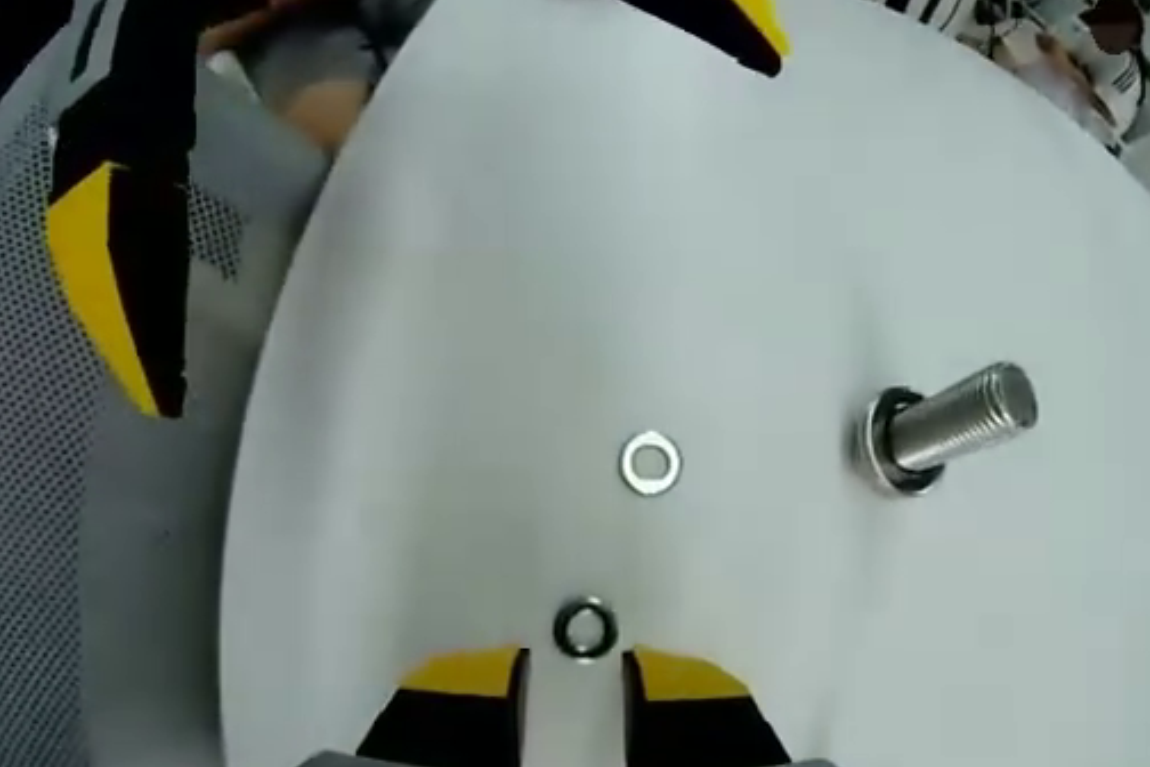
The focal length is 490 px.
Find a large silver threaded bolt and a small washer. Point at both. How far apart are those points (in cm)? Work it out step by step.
Large silver threaded bolt: pixel (911, 434), depth ~ 11.2 cm
Small washer: pixel (642, 485), depth ~ 14.4 cm
Difference across the image ~ 7.8 cm
Depth difference = 14.4 - 11.2 = 3.2 cm
Distance = sqrt(difference across the image**2 + depth difference**2) = sqrt(7.8**2 + 3.2**2) = 8.4 cm
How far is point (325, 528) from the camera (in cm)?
14.8
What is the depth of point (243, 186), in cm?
16.2
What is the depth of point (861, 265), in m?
0.16
